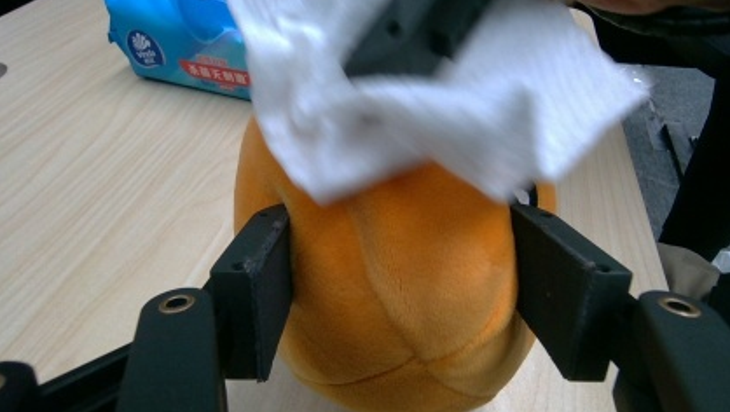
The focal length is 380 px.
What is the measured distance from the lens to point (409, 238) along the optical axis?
7.7cm

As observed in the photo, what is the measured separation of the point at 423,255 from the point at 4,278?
0.230 m

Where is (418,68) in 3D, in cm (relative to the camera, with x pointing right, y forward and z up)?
(1.1, 7.9, 2.9)

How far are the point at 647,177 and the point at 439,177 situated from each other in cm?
133.1

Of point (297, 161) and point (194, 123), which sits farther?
point (194, 123)

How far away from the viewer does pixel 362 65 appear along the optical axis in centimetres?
7.2

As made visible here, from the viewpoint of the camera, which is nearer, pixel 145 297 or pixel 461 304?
pixel 461 304

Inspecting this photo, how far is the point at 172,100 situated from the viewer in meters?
0.290

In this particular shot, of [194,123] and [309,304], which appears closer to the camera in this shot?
[309,304]

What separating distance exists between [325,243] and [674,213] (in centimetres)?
48.5

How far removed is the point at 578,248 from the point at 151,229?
0.695ft

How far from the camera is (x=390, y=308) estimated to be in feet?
0.276

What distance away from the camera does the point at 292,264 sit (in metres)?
0.088

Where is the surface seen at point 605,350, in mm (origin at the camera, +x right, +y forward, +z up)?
(45, 71, -27)

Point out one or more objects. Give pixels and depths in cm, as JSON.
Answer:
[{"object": "orange plush toy", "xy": [399, 283], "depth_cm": 7.8}]

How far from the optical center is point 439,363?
7.9 cm

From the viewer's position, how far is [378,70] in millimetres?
74

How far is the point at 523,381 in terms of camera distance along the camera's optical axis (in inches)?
6.09
